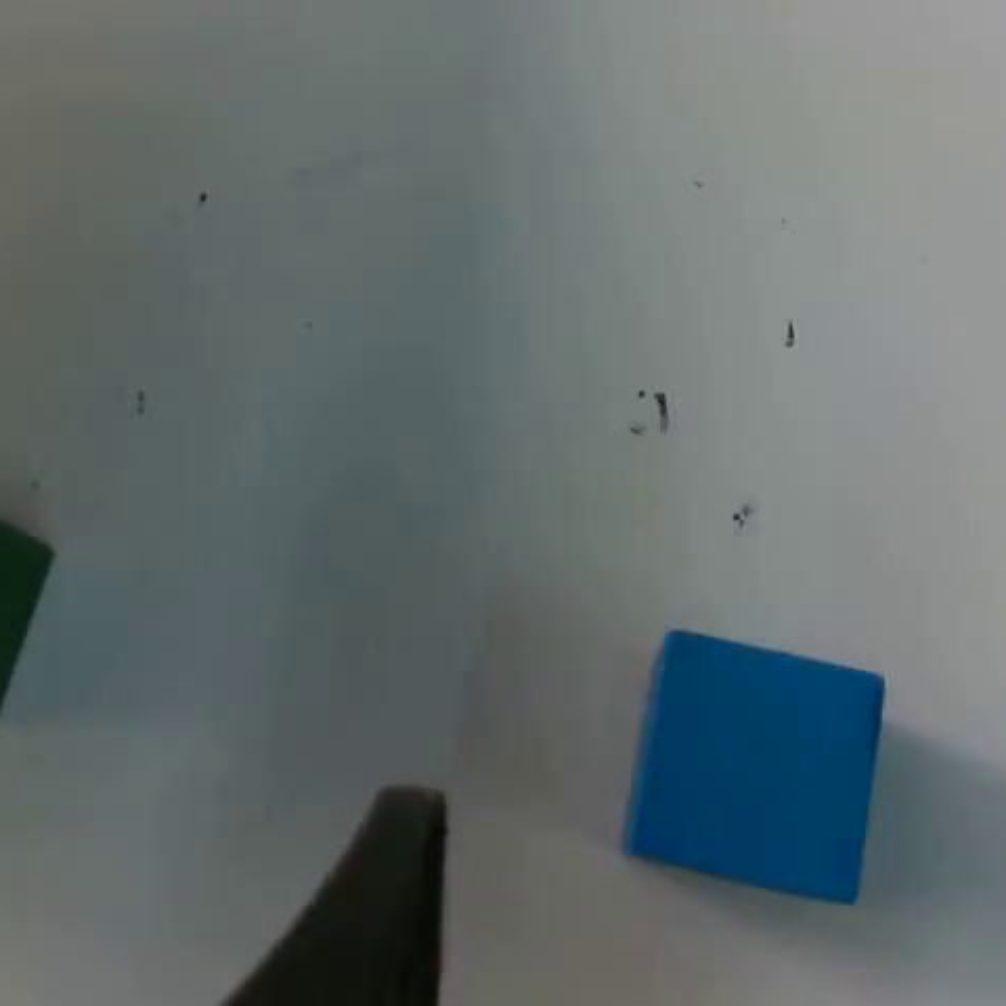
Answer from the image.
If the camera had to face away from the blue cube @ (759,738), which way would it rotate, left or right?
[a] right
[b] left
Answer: [b]
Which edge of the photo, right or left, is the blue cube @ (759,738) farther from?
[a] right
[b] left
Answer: [b]
